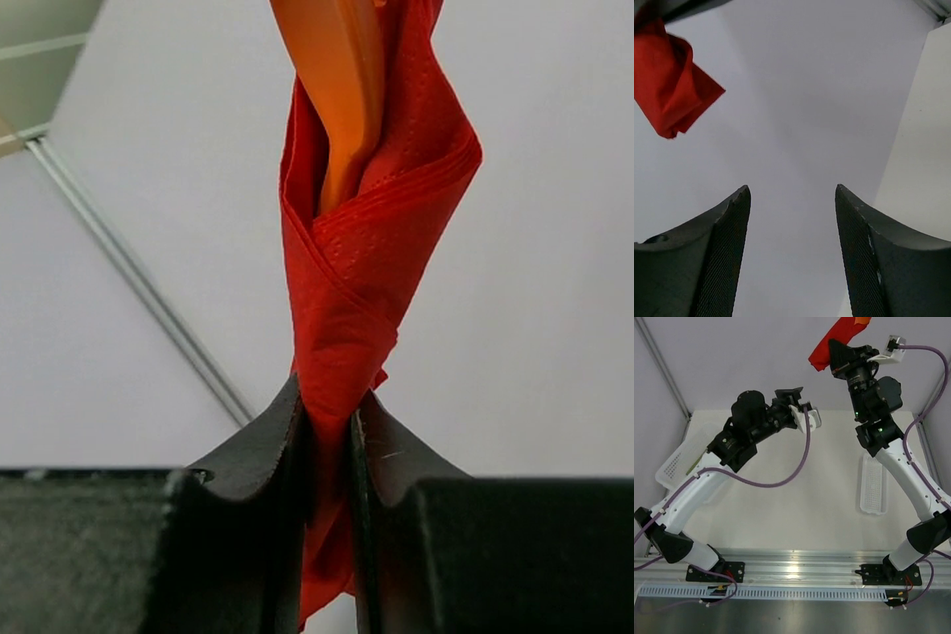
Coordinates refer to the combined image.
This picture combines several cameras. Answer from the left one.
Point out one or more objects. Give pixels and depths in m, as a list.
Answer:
- bright red thin paper napkin (355,264): 0.089 m
- orange-red plastic utensil handle (335,80): 0.083 m

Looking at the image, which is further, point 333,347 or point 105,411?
point 105,411

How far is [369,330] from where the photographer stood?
95 mm

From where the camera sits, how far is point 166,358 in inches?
32.95

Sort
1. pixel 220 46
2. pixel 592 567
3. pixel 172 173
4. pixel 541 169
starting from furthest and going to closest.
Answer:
pixel 172 173 → pixel 220 46 → pixel 541 169 → pixel 592 567

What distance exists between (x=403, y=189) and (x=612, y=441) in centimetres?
55.2

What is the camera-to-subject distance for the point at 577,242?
1.455 feet

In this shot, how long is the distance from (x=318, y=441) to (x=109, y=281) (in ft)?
2.574

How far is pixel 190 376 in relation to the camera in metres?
0.856

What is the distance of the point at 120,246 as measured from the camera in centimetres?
82.6

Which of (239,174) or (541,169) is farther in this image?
(239,174)

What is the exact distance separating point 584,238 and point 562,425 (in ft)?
0.726

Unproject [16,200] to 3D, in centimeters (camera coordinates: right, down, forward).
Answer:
(-44.1, -17.1, 76.3)

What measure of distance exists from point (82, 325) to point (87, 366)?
6.2 cm

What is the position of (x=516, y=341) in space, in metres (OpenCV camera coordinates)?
(0.204, 0.025, 0.528)

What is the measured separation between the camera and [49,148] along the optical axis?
2.628 ft

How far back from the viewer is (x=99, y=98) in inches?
27.01

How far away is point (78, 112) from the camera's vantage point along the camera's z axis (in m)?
0.725
